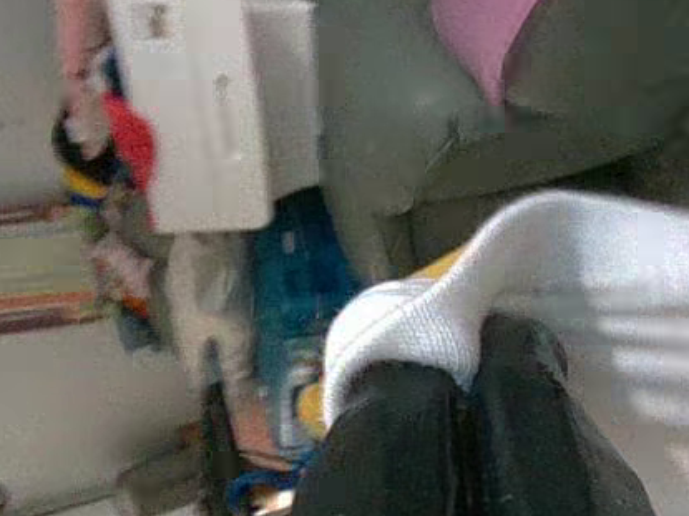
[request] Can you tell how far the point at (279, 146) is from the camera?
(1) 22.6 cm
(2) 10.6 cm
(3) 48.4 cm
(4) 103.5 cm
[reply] 4
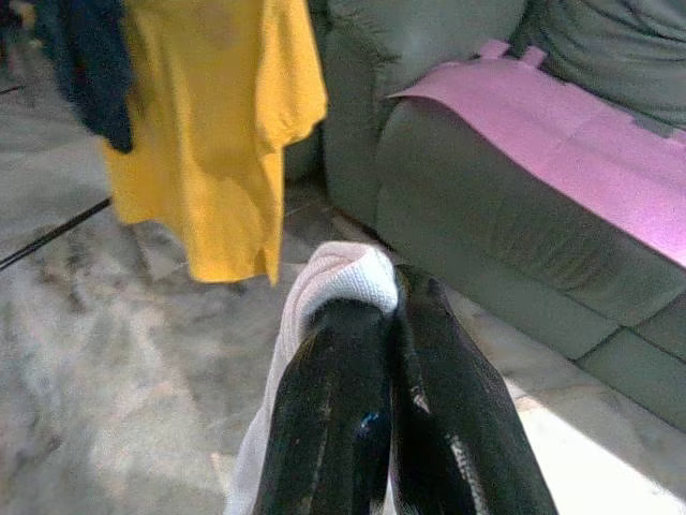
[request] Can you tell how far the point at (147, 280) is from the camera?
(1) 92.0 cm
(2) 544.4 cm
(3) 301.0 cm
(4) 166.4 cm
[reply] 1
